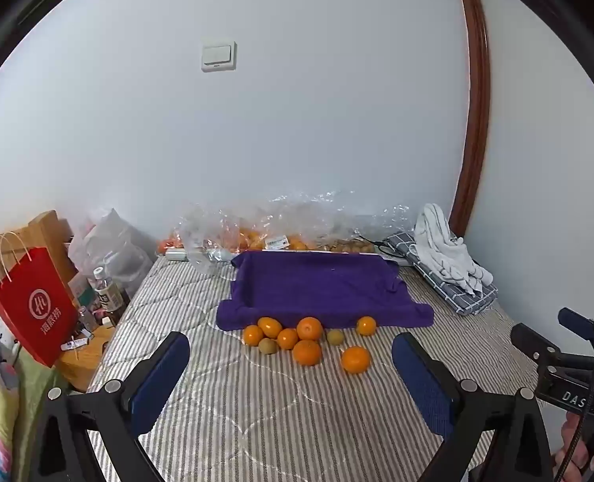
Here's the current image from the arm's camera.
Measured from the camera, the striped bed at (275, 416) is 24cm away.
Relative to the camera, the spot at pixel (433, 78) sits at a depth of 54cm.
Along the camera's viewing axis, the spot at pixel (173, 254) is 55cm out.
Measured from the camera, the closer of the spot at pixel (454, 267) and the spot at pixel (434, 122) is the spot at pixel (454, 267).
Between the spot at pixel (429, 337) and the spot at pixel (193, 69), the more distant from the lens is the spot at pixel (193, 69).
